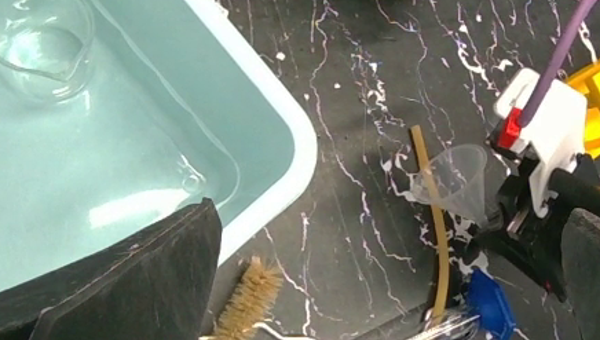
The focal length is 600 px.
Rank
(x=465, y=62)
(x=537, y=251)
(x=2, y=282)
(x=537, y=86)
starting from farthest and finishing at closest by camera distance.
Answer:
(x=465, y=62) > (x=2, y=282) > (x=537, y=251) > (x=537, y=86)

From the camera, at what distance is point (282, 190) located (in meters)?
0.290

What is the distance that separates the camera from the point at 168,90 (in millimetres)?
395

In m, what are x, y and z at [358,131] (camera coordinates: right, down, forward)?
(0.047, -0.030, 0.464)

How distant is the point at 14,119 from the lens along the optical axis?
0.400 metres

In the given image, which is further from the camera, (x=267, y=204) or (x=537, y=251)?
(x=537, y=251)

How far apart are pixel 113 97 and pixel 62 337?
0.350 metres

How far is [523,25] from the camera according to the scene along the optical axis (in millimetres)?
526

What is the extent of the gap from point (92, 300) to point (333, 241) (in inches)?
14.07

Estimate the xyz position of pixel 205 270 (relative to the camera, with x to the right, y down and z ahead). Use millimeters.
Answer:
(-21, 23, 145)

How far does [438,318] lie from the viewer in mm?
449

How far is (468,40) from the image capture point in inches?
19.95

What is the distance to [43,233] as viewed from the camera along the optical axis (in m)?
0.394

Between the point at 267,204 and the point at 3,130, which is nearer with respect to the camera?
the point at 267,204

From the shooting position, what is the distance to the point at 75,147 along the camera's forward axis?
40.6 cm

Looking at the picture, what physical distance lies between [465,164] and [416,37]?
4.80 inches

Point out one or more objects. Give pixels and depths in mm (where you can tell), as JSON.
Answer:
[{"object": "teal bin", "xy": [277, 123], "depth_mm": 302}, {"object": "blue-capped tube", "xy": [493, 304], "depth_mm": 423}, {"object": "glass beaker", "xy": [36, 33]}]

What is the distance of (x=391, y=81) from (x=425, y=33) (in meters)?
0.058
